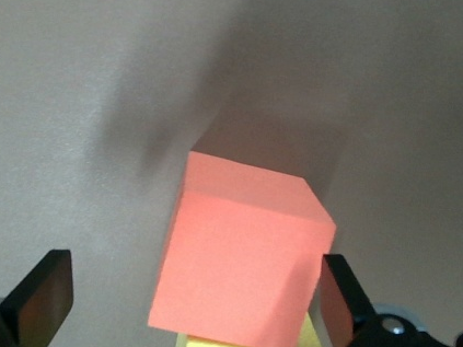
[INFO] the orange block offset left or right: right: 21 millimeters
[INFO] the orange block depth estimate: 165 millimeters
